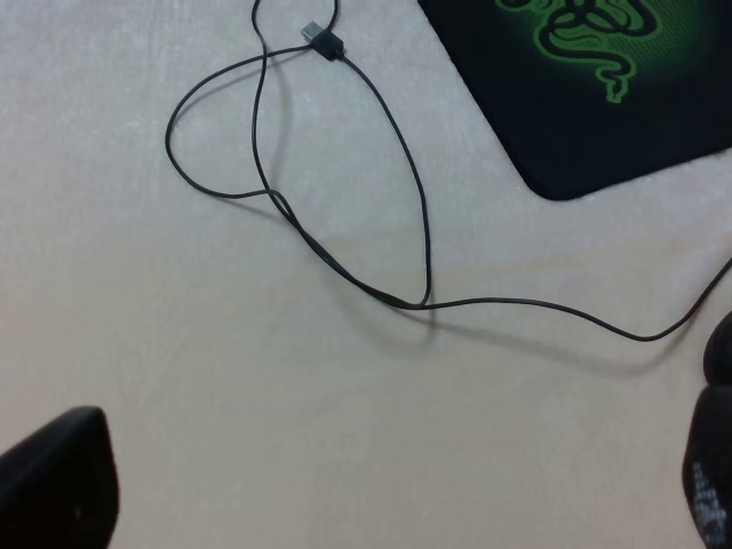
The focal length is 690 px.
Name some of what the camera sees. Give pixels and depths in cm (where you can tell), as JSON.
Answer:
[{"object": "USB plug", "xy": [323, 39], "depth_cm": 47.1}, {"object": "cable", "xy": [428, 263]}]

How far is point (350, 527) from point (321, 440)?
42 millimetres

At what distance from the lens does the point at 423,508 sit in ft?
1.058

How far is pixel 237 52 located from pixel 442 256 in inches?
8.15

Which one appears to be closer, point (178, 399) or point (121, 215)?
point (178, 399)

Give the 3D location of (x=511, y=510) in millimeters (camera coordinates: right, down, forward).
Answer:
(65, 107, 322)

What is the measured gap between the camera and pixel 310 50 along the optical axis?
0.471 m

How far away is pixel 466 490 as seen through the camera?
32.7 centimetres

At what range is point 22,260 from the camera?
0.388m

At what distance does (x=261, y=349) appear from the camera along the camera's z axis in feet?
1.187

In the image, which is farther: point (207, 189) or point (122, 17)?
point (122, 17)

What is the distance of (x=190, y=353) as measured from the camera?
360 mm

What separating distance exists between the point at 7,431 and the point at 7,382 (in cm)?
2.6

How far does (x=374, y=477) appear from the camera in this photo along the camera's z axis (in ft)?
1.081

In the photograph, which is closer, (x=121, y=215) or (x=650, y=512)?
(x=650, y=512)

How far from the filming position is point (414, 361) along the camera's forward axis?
359 mm

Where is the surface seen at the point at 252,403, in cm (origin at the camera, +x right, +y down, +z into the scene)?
(-6.0, 6.2, 34.7)

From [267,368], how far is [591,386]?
0.165m
